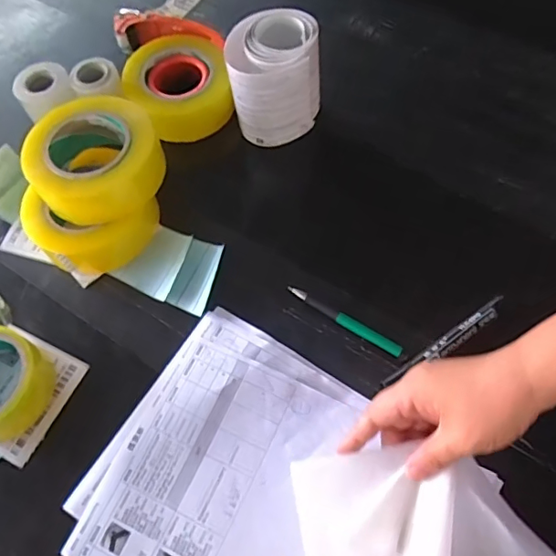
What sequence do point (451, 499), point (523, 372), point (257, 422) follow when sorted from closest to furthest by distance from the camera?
1. point (523, 372)
2. point (451, 499)
3. point (257, 422)

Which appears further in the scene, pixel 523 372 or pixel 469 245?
pixel 469 245

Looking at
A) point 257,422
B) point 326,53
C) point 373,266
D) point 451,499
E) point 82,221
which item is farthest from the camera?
point 326,53

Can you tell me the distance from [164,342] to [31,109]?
0.315 m

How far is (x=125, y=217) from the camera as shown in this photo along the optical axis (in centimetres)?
52.8

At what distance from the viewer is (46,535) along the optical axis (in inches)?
17.17

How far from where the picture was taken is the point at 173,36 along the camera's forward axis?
2.084ft

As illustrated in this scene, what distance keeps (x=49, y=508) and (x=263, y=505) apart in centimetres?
18.4

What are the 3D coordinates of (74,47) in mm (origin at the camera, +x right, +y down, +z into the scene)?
(-285, -323, 744)

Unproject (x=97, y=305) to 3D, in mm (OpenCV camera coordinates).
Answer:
(-183, 28, 532)

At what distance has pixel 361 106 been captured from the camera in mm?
640

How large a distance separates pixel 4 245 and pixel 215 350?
10.90 inches

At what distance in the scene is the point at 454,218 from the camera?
0.555 metres

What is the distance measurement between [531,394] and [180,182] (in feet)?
1.357

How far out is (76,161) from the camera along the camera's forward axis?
57.8 centimetres

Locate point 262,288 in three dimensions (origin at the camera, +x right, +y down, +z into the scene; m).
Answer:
(-0.015, 0.011, 0.518)

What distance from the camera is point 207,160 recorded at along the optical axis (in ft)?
1.990

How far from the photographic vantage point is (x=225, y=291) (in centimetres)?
51.6

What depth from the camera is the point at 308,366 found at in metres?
0.472

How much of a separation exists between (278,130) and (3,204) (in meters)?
0.320

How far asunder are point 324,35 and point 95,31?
319mm

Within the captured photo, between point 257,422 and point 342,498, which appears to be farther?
point 257,422

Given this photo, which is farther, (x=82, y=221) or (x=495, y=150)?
(x=495, y=150)
